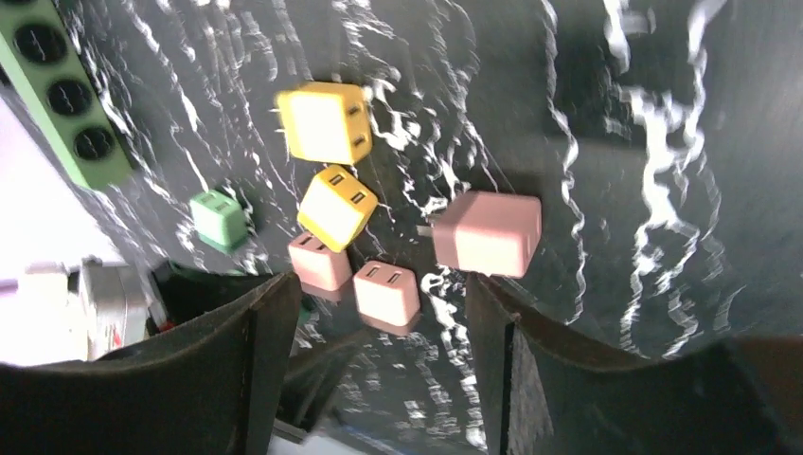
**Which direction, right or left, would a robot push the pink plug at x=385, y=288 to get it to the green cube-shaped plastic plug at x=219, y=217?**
left

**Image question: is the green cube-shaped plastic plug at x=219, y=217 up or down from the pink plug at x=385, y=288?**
up

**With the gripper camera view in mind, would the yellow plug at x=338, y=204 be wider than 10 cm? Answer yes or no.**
no

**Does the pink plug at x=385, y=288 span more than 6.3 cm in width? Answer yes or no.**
no

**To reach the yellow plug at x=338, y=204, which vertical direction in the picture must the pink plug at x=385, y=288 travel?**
up

